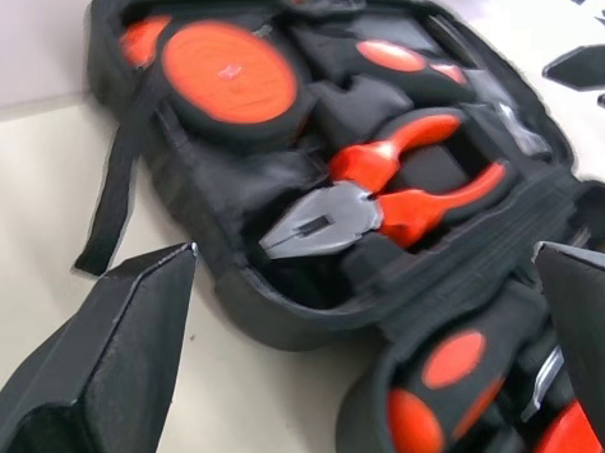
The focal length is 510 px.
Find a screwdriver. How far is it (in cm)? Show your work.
Pixel: (442, 392)
Edges: (432, 346), (491, 401)
Size in the image = sqrt((491 - 432)**2 + (401 - 346)**2) = 81 px
True size ~ 2.3 cm
Depth = focal length * true size / size in the image = 510 * 2.3 / 81 = 14.5 cm
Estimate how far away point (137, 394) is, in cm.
7.1
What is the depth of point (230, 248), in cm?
13.4
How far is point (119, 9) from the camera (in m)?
0.158
